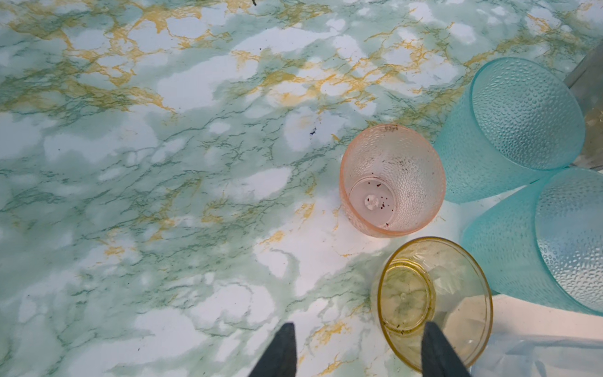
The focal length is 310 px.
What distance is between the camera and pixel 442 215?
275 mm

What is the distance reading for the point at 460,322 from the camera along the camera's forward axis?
0.210 meters

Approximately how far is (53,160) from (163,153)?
0.082m

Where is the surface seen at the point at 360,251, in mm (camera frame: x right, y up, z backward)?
(54, -50, -268)

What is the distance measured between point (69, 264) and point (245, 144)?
15.3 cm

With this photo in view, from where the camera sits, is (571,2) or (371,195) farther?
(571,2)

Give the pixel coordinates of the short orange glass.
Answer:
[437, 296]

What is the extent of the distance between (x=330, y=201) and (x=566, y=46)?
34.7 centimetres

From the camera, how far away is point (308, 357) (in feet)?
0.822

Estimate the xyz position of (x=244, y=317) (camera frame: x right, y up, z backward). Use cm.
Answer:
(-4.0, -9.2, -25.9)

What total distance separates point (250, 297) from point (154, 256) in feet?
0.268

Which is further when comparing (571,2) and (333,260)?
(571,2)

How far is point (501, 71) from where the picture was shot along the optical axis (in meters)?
0.188

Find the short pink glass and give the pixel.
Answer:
(394, 182)

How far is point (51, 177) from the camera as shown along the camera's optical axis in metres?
0.291

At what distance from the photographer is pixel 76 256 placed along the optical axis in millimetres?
275

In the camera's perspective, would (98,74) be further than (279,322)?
Yes

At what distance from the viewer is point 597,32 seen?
12.73 inches

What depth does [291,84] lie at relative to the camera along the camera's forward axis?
12.20 inches
